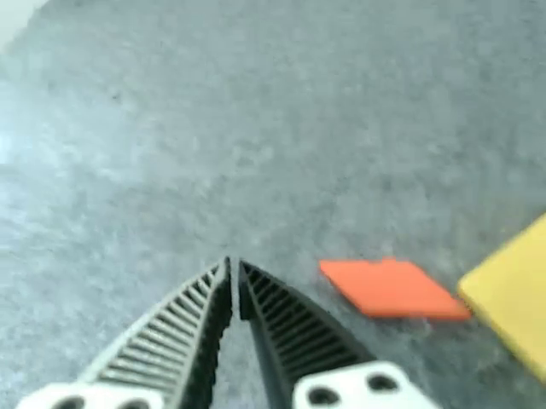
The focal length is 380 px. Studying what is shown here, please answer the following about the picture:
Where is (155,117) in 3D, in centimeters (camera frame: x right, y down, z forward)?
(-8.1, -6.6, 27.1)

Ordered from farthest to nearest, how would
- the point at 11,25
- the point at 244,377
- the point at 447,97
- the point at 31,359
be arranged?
the point at 11,25, the point at 447,97, the point at 31,359, the point at 244,377

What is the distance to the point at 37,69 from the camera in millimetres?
318

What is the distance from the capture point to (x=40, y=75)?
31.5 cm

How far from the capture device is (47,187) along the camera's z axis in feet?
0.831

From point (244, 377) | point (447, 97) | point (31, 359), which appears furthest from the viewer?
point (447, 97)

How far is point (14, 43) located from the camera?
343mm

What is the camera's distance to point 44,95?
0.986 feet

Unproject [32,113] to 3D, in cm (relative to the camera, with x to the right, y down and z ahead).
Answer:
(-18.0, -7.3, 29.2)

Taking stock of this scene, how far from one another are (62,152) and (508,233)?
278 millimetres

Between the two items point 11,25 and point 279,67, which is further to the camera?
point 11,25

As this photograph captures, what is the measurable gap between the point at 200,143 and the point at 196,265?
8.6cm

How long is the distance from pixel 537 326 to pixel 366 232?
8.4 cm

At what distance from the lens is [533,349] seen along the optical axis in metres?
0.158

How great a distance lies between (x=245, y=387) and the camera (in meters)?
0.176

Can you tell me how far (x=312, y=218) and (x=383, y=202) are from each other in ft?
0.131

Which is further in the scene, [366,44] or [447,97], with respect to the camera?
[366,44]

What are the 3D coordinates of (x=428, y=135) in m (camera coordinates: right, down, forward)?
(0.093, -0.044, 0.228)

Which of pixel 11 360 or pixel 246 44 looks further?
pixel 246 44

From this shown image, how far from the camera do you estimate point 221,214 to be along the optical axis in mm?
224

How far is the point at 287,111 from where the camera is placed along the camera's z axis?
25.5 cm

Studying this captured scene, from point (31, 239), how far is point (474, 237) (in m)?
0.251

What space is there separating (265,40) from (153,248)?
0.178 m
